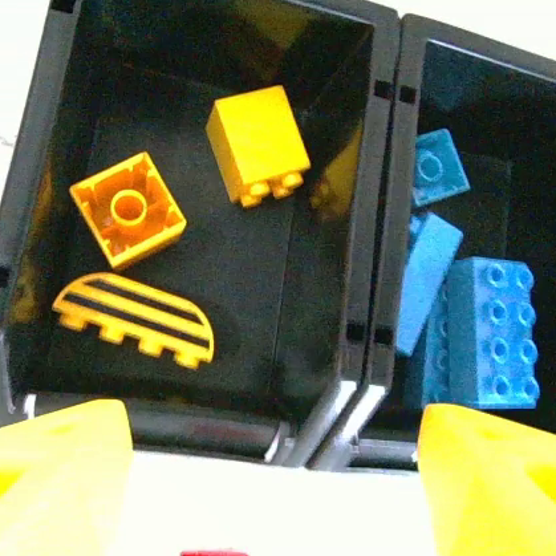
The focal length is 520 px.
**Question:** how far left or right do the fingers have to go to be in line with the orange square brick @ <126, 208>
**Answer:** left: 5.9 centimetres

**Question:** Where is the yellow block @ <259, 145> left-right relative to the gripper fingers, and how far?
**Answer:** left: 0.8 centimetres

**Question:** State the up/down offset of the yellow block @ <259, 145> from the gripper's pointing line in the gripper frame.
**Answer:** up: 0.9 centimetres

